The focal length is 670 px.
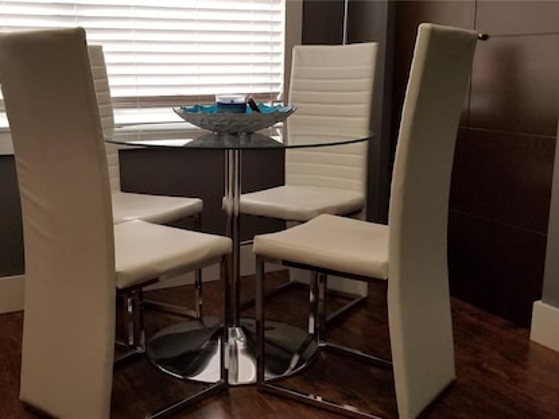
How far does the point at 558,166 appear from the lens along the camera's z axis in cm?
244

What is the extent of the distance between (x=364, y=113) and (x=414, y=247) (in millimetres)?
1023

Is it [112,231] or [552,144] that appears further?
[552,144]

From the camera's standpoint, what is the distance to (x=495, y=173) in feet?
9.01

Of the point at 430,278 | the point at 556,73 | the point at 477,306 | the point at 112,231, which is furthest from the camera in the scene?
the point at 477,306

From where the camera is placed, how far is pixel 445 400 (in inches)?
84.0

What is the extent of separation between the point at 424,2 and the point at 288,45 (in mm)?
640

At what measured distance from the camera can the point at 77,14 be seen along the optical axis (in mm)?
2724

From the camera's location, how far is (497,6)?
266 centimetres

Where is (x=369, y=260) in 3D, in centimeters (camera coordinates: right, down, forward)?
(25, 14, 191)

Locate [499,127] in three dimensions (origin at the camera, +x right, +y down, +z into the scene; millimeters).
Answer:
(860, -323, 2712)

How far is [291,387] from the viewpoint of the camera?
218 cm

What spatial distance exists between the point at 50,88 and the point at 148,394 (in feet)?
3.37

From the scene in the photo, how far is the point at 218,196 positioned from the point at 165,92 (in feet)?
1.80

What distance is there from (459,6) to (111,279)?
193 centimetres

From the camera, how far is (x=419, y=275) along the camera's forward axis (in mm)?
1967

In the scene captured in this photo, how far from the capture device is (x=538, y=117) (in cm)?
255

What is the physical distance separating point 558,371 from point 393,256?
0.91m

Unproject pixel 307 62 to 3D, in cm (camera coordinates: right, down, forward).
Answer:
(12, -65, 297)

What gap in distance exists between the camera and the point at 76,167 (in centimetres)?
166

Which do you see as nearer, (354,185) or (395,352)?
(395,352)

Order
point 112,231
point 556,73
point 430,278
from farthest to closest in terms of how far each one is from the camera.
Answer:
point 556,73 > point 430,278 > point 112,231
